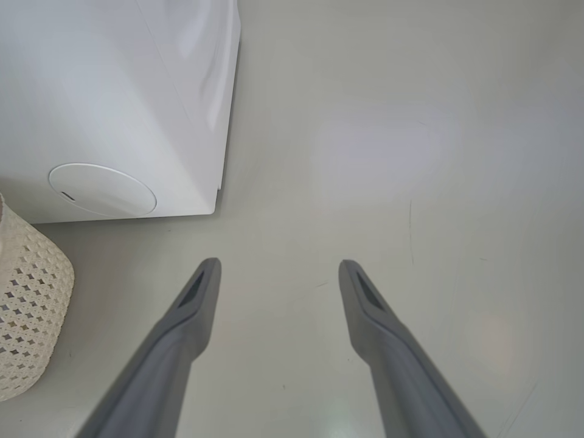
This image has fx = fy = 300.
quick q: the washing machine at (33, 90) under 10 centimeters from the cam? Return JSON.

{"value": false}

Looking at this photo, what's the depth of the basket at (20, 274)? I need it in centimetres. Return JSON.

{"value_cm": 26.3}

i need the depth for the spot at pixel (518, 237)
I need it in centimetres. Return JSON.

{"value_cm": 34.5}

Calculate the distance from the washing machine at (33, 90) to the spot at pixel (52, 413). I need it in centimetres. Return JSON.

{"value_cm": 31.6}

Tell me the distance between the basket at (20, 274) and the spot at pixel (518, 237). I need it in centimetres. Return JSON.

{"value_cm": 51.6}

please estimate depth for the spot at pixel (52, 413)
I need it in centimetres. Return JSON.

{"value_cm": 28.6}

